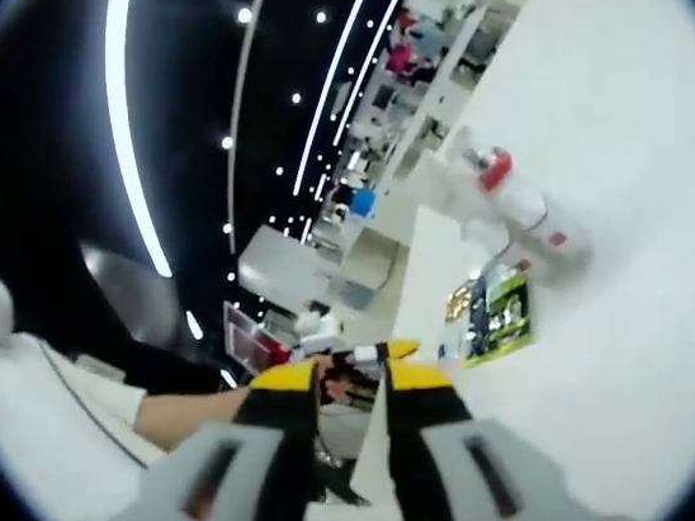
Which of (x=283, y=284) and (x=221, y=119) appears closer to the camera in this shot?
(x=221, y=119)

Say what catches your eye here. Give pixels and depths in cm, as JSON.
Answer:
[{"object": "red-capped bottle", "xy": [521, 209], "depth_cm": 17.8}]

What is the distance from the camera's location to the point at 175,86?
5.419 feet

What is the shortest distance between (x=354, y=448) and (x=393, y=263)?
109.37 inches

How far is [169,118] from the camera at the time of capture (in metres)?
1.835

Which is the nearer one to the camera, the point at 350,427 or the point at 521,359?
the point at 521,359

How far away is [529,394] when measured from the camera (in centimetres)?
18.5

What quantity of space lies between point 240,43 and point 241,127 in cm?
126.5

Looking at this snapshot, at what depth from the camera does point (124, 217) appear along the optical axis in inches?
73.23

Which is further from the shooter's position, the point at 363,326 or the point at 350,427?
the point at 363,326

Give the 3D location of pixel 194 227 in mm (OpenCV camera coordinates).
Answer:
(-2097, -423, 3189)

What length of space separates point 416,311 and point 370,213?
2569mm

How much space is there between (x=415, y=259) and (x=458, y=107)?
181.1 centimetres

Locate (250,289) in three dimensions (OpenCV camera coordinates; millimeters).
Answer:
(-1901, 588, 4956)

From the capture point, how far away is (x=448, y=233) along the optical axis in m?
0.578

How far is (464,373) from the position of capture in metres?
0.304

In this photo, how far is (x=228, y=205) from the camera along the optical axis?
11.969 ft

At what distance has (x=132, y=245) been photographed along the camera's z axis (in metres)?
2.096
